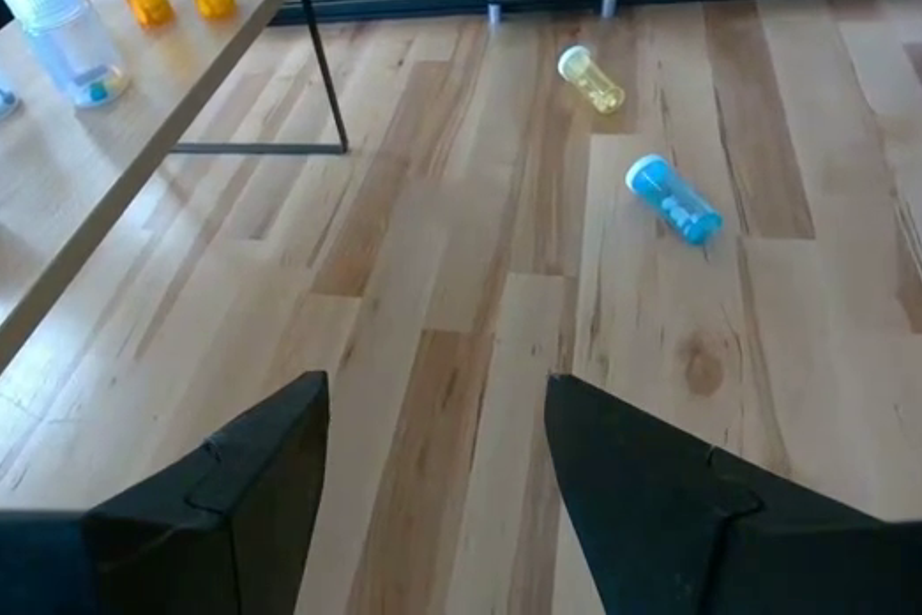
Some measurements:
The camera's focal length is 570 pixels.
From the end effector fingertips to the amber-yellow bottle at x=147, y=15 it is 33.8 centimeters.
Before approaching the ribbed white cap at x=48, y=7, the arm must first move 17.7 centimeters to the left and 9.5 centimeters up.
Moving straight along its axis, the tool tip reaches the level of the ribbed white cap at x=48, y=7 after 20.6 centimeters.
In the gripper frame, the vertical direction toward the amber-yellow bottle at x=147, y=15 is up.
